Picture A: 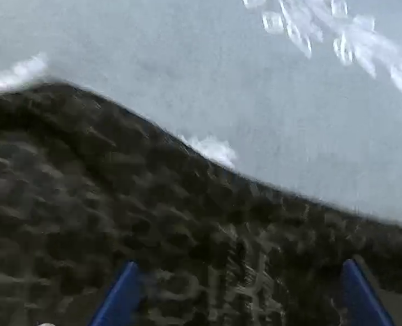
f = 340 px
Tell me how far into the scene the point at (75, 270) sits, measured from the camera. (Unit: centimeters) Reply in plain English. The point at (75, 270) is at a depth of 12 cm.
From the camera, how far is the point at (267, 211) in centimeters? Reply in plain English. The distance between the camera and the point at (267, 211) comes out to 16 cm.
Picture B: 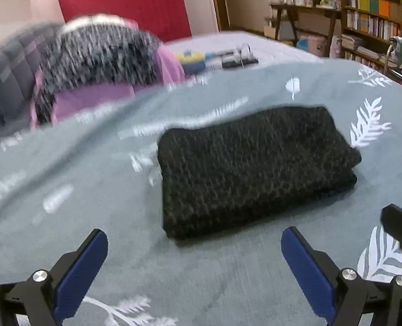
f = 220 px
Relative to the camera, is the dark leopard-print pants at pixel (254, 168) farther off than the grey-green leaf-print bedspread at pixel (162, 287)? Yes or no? yes
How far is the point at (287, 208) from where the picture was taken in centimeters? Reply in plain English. In camera coordinates, the point at (287, 208) has a depth of 27 cm.
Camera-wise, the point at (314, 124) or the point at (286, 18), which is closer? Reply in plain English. Checking the point at (314, 124) against the point at (286, 18), the one with less depth is the point at (314, 124).
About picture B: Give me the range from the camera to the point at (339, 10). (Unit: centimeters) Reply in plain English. The point at (339, 10) is at a depth of 159 cm.
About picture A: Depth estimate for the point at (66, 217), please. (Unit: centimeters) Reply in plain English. The z-distance from the camera to the point at (66, 217) is 13 cm.
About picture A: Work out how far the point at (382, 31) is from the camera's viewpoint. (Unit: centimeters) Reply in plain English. The range from the camera to the point at (382, 31) is 37 cm.
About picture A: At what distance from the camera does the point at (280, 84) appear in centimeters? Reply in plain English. The distance between the camera and the point at (280, 84) comes out to 25 cm.
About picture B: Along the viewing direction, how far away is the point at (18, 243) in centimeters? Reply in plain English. The distance between the lens and the point at (18, 243) is 28 cm.
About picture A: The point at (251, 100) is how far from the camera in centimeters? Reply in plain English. The distance between the camera and the point at (251, 100) comes out to 23 cm.
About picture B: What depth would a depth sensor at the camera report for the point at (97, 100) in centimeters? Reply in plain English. The camera depth at the point at (97, 100) is 83 cm.
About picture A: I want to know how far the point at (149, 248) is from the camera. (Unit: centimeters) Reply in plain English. The z-distance from the camera to the point at (149, 248) is 14 cm.
